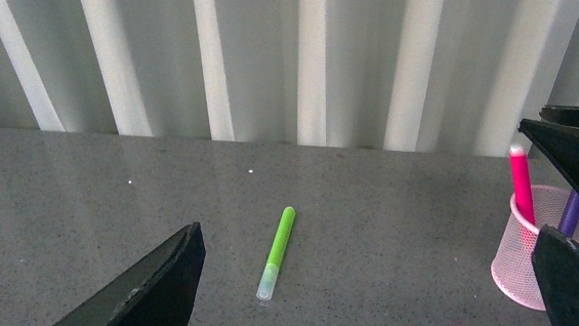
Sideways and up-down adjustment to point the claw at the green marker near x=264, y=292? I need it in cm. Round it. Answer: Left: 7 cm, down: 26 cm.
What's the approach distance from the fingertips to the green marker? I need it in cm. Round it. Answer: Approximately 22 cm.
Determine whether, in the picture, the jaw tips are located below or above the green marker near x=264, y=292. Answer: Above.
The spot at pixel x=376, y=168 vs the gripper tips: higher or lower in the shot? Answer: Higher.
